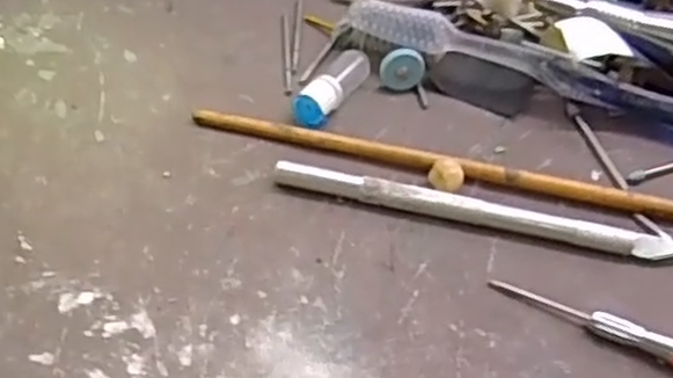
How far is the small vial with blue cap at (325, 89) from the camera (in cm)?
28.3
